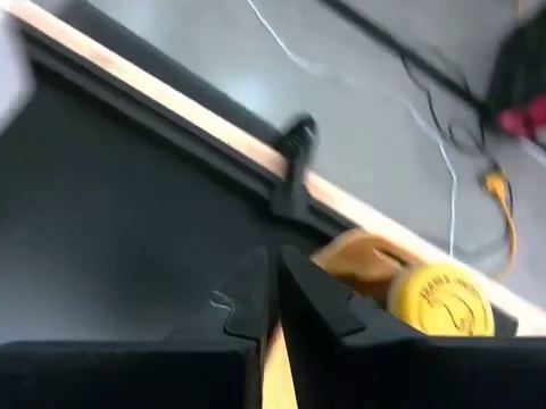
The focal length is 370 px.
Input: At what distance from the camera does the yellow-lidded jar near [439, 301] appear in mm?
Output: 175 mm
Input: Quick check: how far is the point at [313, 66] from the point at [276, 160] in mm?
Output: 1160 mm
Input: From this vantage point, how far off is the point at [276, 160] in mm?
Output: 289 mm
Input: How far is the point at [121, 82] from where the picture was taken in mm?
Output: 249 mm
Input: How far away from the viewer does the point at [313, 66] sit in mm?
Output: 1343 mm
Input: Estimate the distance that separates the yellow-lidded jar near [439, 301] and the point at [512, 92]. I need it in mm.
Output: 1545 mm
